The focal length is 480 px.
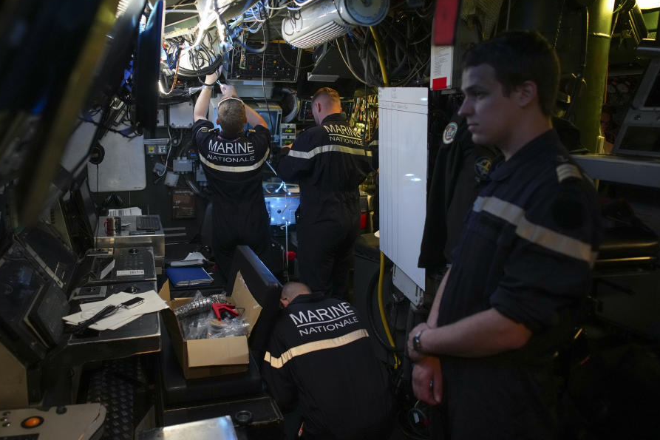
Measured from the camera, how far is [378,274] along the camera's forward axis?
350 cm

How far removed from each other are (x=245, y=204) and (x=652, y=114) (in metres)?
3.02

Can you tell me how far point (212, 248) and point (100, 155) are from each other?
1.50 metres

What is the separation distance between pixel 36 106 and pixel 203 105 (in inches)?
148

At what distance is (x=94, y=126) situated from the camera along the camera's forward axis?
94cm

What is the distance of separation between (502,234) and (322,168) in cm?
262

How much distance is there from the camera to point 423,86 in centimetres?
272

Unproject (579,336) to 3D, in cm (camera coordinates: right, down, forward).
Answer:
(129, 60, 249)

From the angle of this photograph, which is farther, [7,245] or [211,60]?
[211,60]

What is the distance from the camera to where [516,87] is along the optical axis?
1.30 m

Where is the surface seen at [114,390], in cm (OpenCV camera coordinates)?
(-94, 75, 208)

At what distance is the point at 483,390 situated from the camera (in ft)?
4.66

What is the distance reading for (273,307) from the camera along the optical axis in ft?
7.07

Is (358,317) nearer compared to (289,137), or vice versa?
(358,317)

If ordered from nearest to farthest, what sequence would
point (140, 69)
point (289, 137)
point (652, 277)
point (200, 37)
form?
point (140, 69) → point (652, 277) → point (200, 37) → point (289, 137)

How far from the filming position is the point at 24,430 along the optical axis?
1.43 metres

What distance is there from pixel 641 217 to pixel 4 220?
9.10 ft

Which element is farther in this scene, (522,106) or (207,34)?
(207,34)

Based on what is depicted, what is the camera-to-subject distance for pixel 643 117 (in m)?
1.90

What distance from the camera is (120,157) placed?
5.21m

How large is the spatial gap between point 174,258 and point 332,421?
3814 mm

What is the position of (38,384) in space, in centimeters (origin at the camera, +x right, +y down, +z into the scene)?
(-99, 56, 160)

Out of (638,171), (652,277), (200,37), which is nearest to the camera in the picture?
(638,171)
